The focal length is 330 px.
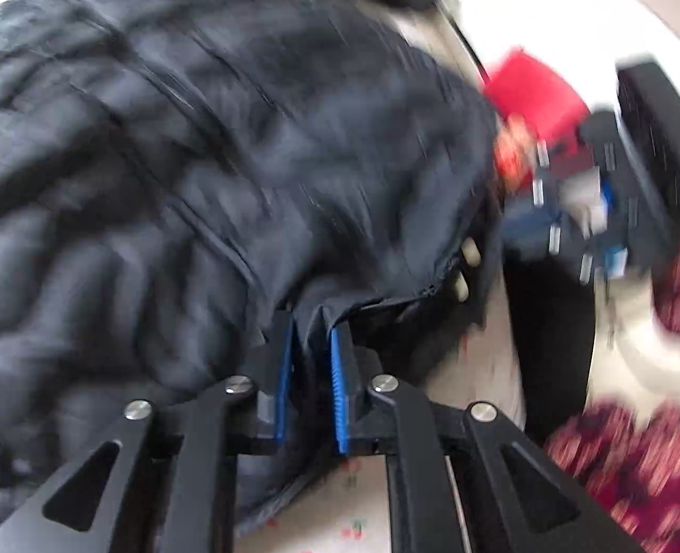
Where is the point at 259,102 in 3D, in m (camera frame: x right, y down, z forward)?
(-0.049, -0.108, 0.179)

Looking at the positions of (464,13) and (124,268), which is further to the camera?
(464,13)

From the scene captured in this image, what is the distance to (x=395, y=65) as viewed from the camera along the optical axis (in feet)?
0.780

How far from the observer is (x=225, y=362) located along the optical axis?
0.131 metres

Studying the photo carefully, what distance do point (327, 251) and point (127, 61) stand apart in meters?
0.203

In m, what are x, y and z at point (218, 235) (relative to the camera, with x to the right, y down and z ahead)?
(-0.058, -0.019, 0.147)

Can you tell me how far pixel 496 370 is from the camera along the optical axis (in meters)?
0.213

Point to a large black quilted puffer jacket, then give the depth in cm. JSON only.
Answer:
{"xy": [176, 162], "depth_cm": 15.2}

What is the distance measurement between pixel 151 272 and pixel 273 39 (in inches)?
7.95

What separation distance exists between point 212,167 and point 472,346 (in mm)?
203

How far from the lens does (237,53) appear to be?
18.4 cm

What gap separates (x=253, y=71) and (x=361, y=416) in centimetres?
21.5

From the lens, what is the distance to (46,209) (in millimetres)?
104

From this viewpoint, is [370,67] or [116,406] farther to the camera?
[370,67]

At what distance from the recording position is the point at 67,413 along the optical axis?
3.56 inches

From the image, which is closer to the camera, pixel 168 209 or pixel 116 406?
pixel 116 406

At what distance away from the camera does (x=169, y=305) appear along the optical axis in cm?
12.7

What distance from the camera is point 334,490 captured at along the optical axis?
14.6cm
